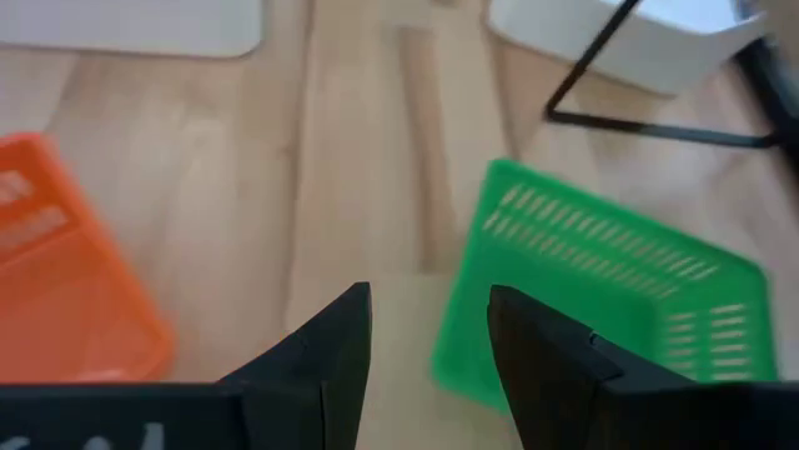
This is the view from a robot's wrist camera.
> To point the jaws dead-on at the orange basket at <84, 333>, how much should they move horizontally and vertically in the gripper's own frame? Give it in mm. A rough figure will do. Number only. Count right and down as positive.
-153, 53
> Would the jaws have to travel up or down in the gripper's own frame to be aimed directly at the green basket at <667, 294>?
down
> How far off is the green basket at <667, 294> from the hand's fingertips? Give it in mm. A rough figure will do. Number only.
191
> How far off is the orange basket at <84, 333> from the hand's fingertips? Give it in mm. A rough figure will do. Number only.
171
